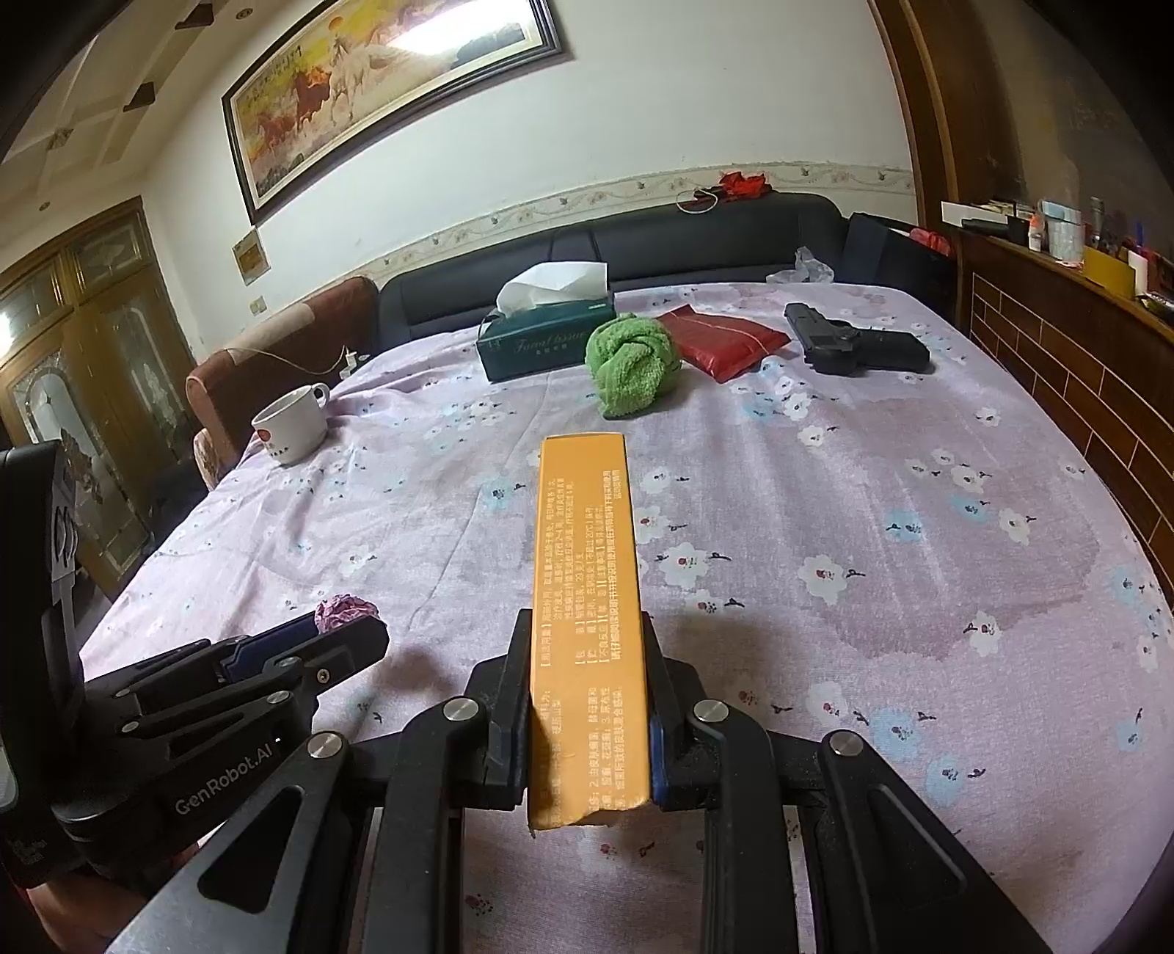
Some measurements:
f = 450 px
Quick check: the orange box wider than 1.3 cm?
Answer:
Yes
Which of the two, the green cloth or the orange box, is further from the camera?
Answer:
green cloth
